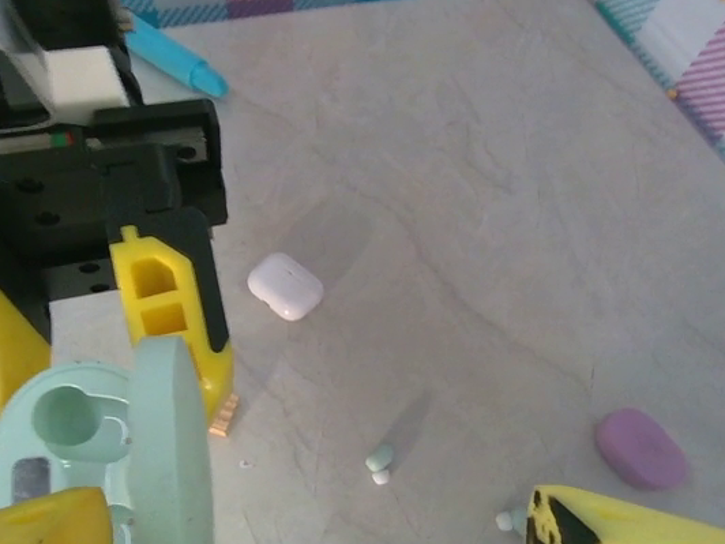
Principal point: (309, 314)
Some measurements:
<question>How many centimetres is the pale green earbud from the camera along each axis? The axes are x right, y down, z forward; give signed x, y, z.</question>
<answer>(5.0, 10.4, 37.8)</answer>
